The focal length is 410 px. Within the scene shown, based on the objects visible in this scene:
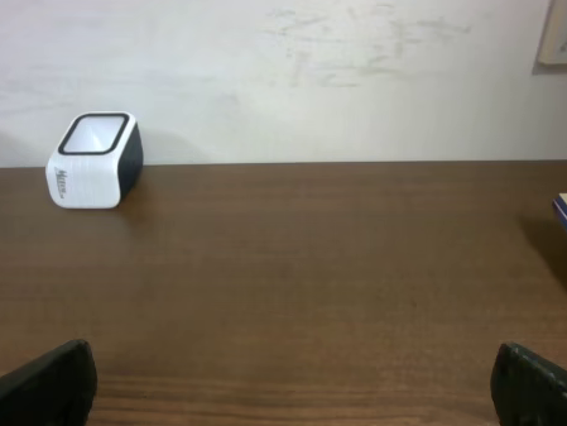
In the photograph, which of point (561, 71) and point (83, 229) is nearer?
point (83, 229)

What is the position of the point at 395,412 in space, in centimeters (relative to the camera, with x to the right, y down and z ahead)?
(7.4, 13.1, 26.6)

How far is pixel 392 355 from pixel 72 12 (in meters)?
0.566

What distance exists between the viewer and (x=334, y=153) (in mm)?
629

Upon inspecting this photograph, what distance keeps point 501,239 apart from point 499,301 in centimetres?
10.7

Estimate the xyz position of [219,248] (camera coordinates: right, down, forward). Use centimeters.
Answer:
(-6.8, 3.8, 43.8)

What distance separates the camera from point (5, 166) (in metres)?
0.652

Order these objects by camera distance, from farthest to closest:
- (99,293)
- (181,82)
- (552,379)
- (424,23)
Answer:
(181,82) > (424,23) > (99,293) > (552,379)

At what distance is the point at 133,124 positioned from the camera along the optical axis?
0.546 m

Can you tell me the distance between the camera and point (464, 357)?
0.303 meters

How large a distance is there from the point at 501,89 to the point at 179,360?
0.553 m

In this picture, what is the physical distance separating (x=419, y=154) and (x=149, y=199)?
0.401 meters

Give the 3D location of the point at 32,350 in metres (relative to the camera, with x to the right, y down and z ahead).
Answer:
(-0.197, 0.108, 0.323)

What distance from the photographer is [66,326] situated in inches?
13.57

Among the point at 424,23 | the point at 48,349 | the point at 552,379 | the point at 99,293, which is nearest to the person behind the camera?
the point at 552,379

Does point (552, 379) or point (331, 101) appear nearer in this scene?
point (552, 379)

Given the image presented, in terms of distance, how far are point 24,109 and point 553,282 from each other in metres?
0.707

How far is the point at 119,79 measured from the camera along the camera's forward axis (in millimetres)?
580

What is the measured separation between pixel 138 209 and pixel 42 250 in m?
0.116

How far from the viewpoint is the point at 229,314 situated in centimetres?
35.1

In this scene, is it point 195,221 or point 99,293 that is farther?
point 195,221

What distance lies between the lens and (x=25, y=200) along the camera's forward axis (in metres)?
0.551

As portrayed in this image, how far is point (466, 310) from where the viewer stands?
0.345m
